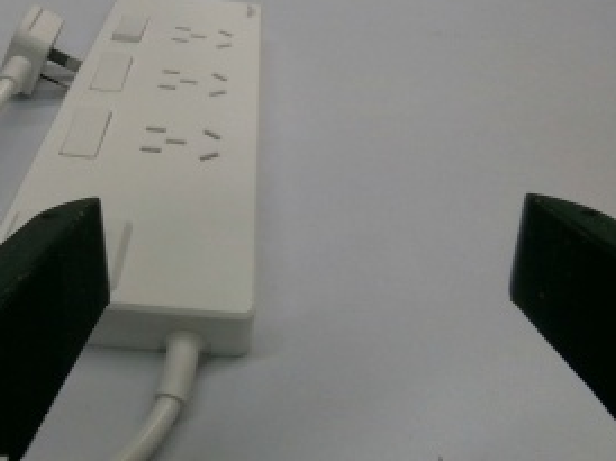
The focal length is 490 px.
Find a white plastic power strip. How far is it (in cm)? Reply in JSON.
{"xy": [149, 147], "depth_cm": 19.7}
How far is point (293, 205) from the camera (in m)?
0.219
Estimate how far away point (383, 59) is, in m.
0.322
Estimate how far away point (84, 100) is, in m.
0.212
